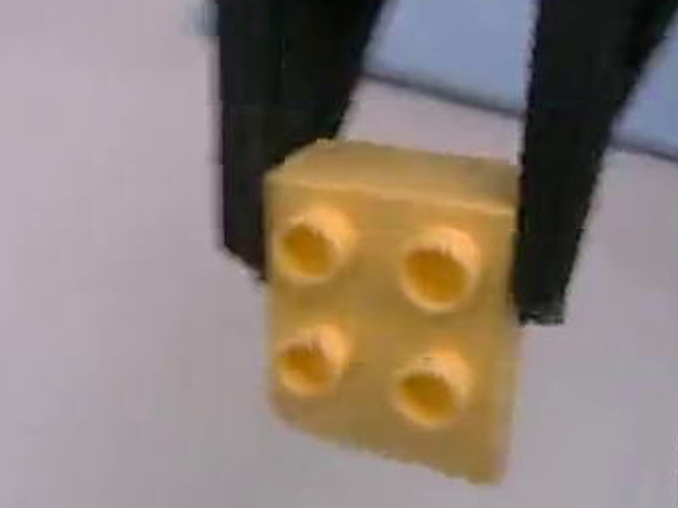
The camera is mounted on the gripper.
What would you say the width of the yellow block is? A rough figure will do.
Somewhere near 3 centimetres.

camera to the yellow block distance pls
A rough figure will do.
Its depth is about 9 centimetres.

